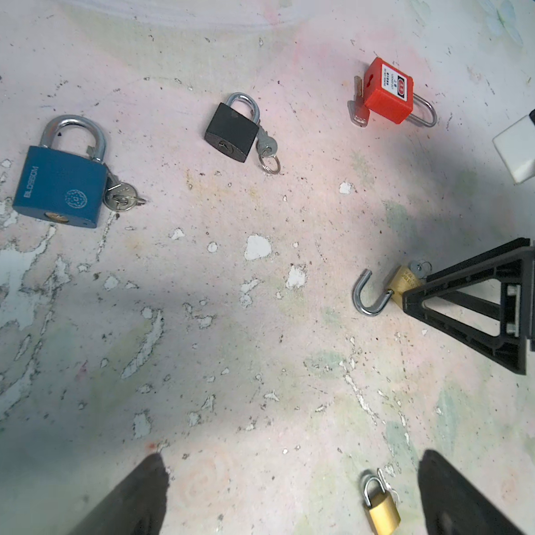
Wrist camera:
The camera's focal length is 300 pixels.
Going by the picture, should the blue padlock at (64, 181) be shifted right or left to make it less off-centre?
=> right
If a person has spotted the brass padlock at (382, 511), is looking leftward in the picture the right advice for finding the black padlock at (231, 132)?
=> yes
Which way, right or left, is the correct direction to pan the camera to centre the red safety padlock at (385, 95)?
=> right
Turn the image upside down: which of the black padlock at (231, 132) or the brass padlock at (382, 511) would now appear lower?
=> the black padlock
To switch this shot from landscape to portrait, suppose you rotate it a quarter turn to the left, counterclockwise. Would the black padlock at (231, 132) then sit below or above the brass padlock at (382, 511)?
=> below
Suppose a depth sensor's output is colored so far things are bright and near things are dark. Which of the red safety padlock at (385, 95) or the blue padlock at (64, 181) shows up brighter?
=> the red safety padlock
